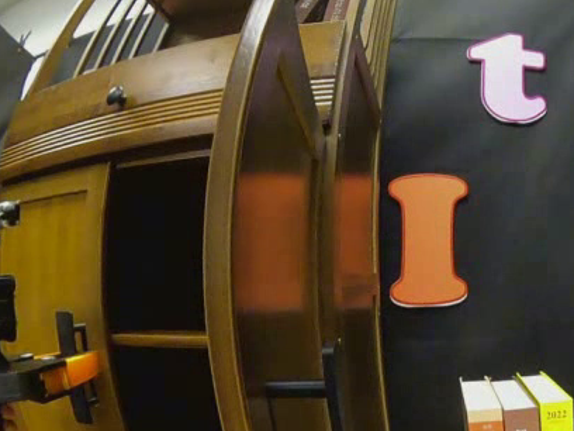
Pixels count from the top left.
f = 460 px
Question: the depth at point (328, 7)? Roughly is fine.
Answer: Approximately 79cm

Question: Checking: how far is point (317, 7) from my camera right now? Roughly is fine.
Answer: Approximately 80cm

Question: Which sits in front relative to the camera, point (352, 258) or point (518, 62)?
Answer: Point (352, 258)

Question: Tell me the distance from the viewpoint to point (242, 164). Roughly is fine.
Answer: Approximately 19cm

